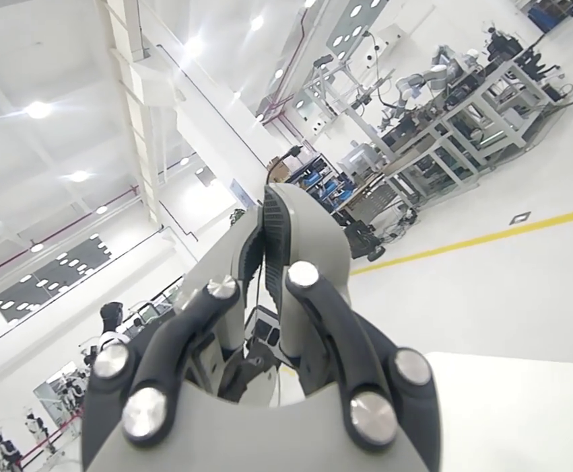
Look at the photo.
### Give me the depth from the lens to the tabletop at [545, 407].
About 0.468m.

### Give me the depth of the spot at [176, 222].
About 6.453m.

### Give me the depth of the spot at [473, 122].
About 3.603m.

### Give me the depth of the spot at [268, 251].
About 0.114m.

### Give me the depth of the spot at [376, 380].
About 0.068m.

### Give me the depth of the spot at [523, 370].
About 0.534m.

